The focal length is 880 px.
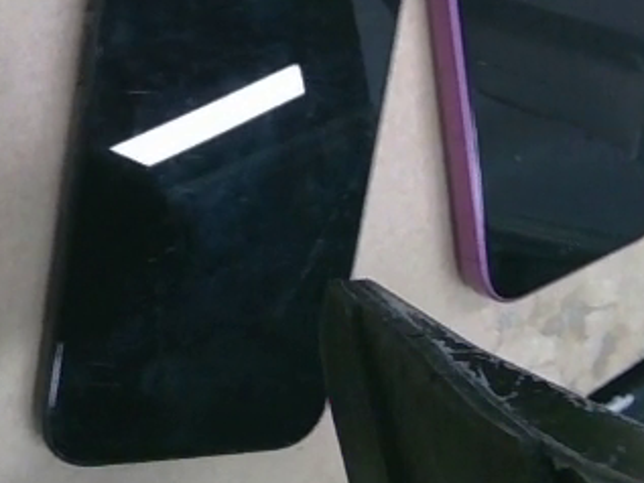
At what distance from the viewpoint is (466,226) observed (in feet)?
0.75

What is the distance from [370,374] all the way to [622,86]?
146 millimetres

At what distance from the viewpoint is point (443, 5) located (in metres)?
0.21

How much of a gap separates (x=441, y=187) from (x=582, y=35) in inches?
2.06

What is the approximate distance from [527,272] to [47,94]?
0.441ft

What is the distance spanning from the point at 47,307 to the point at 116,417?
28 millimetres

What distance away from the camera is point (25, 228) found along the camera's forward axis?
16.6 cm

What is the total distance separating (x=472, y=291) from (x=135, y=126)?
0.11m

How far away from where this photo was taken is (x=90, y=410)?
0.18m

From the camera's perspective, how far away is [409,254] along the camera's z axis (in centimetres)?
22.9

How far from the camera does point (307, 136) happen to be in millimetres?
192

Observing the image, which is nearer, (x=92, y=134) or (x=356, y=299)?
(x=356, y=299)

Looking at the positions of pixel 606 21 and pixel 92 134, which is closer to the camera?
pixel 92 134

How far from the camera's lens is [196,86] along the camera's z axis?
0.17 metres

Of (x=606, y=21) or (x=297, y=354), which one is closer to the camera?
(x=297, y=354)

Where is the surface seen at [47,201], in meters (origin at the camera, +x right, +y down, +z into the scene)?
(-0.055, -0.007, 0.168)

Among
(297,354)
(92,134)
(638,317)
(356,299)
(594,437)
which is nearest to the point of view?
(594,437)

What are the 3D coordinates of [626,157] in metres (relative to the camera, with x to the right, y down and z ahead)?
(0.079, -0.023, 0.252)

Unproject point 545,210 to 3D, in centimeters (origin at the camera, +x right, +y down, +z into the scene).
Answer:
(5.5, -0.9, 23.9)

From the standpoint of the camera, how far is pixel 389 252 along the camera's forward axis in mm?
224

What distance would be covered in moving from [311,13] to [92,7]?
0.05 metres

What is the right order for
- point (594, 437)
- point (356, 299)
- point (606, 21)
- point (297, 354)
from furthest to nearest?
point (606, 21) > point (297, 354) > point (356, 299) > point (594, 437)

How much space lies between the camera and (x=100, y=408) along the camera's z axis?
180 mm
